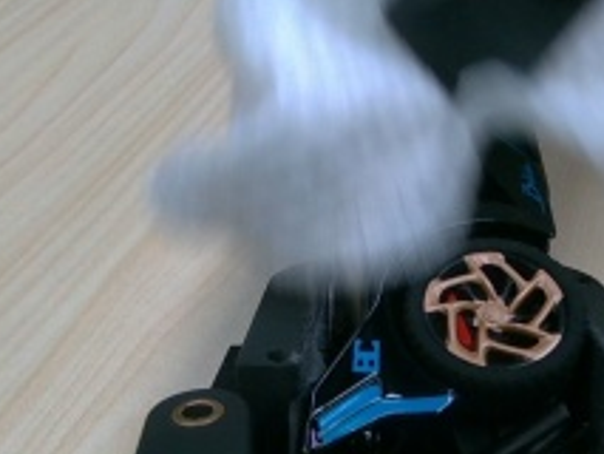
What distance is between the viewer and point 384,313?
0.268ft

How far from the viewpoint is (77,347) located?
159 mm

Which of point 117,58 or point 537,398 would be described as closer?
point 537,398

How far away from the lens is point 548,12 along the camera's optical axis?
0.10 metres

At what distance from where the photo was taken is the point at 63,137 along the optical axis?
0.715ft

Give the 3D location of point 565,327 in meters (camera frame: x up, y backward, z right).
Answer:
(-0.013, -0.075, 0.034)

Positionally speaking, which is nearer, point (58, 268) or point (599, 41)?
point (599, 41)

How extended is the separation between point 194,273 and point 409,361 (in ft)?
0.33

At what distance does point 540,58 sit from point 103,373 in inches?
4.71

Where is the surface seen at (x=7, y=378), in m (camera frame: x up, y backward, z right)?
(-0.037, -0.156, -0.071)

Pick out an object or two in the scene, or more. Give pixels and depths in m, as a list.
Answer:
- small toy car (491, 319): 0.078 m

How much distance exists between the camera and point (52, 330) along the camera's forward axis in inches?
6.43

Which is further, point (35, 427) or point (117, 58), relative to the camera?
point (117, 58)

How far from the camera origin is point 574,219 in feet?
0.54

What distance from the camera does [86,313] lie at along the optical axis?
6.52 inches

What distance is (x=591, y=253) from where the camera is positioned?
155mm

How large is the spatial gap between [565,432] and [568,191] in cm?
11.2

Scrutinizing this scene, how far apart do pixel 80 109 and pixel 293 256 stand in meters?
0.18
